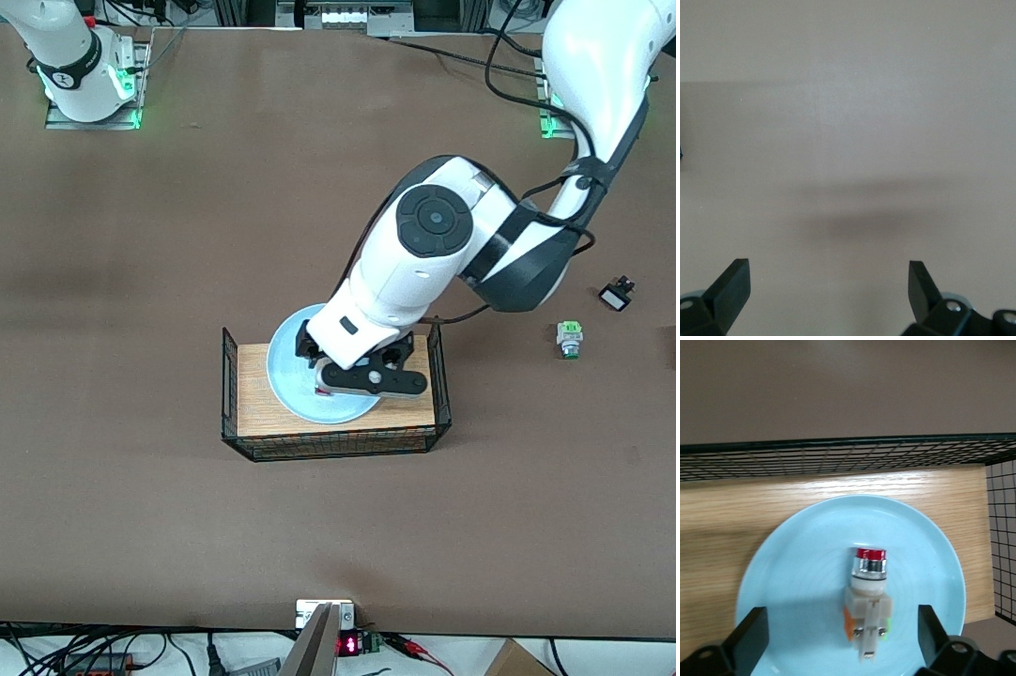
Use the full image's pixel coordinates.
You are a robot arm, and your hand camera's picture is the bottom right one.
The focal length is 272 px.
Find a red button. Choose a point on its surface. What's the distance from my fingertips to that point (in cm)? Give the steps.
Where the fingertips would meet: at (844, 613), depth ≈ 16.4 cm
Red button: at (868, 600), depth ≈ 20.4 cm
Forward = object depth - fingertip depth = 20.4 - 16.4 = 4.0 cm
Right of the fingertips ≈ 1.6 cm
Down from the fingertips ≈ 0.5 cm
Distance = √(forward² + right² + down²) = √(4.0² + 1.6² + 0.5²) = 4.3 cm
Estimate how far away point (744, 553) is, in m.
0.216
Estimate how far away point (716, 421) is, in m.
0.350
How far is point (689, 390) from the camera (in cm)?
34.2
